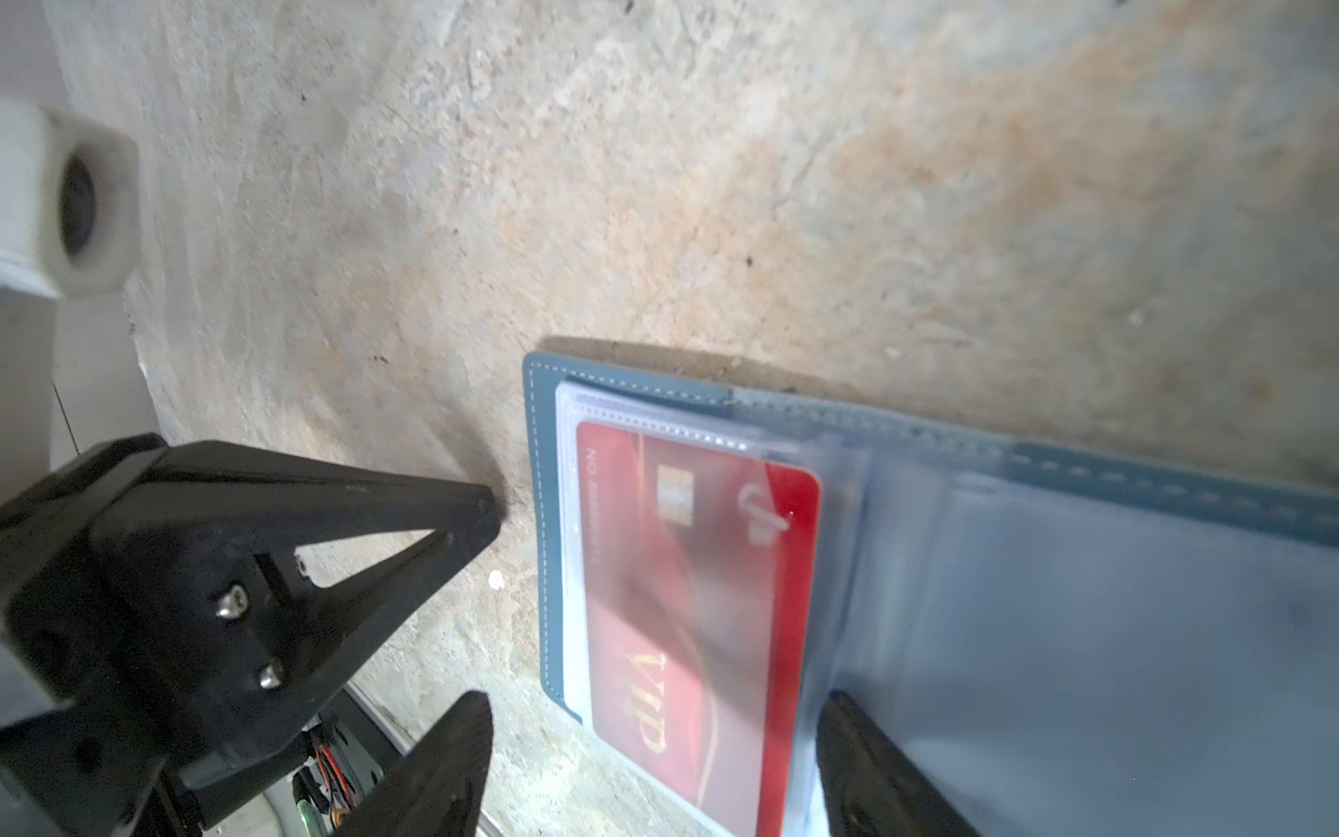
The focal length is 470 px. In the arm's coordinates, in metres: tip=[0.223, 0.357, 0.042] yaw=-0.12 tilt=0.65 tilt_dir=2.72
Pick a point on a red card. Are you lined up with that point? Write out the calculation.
Red card: at (696, 593)
Where the gripper would land if it went straight down: (678, 676)
Gap right in the picture ≈ 0.004 m
Gap up in the picture ≈ 0.021 m
Picture right, in the arm's axes = (cos(yaw), sin(yaw)) = (cos(-0.12), sin(-0.12)) = (0.993, -0.120)
Picture up, in the arm's axes = (-sin(yaw), cos(yaw)) = (0.120, 0.993)
Move = gap right * picture right + gap up * picture up = 0.004 * (0.993, -0.120) + 0.021 * (0.120, 0.993) = (0.006, 0.020) m
Target = tip + move = (0.223, 0.357) + (0.006, 0.020) = (0.229, 0.377) m
Distance to move = sqrt(0.006^2 + 0.020^2) = 0.021 m
Lined up (within 0.02 m)? 0.021 >= 0.02, so no
